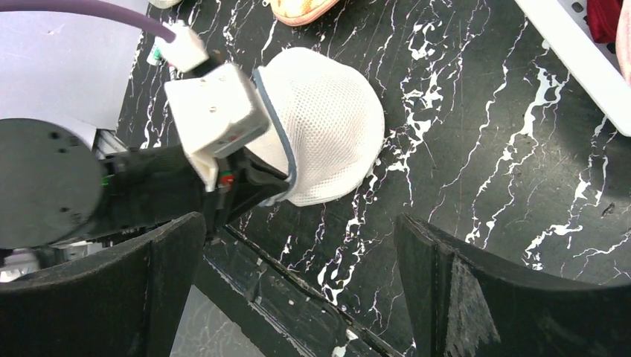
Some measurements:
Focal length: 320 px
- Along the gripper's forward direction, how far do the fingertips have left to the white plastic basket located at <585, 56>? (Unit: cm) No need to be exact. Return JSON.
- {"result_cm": 10}
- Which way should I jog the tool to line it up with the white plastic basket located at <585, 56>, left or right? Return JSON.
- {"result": "right"}
